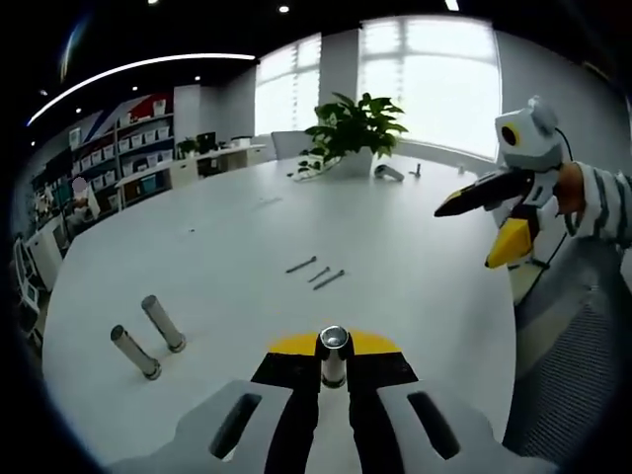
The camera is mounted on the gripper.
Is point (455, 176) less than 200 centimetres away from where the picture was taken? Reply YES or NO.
YES
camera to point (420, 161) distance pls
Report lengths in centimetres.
The depth is 153.5 centimetres.
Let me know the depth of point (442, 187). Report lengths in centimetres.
That's 78.5 centimetres.
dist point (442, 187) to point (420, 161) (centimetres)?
Close to 90.5 centimetres.
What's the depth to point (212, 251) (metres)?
I'd say 0.321 metres.
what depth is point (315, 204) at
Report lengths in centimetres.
It's 51.4 centimetres away.
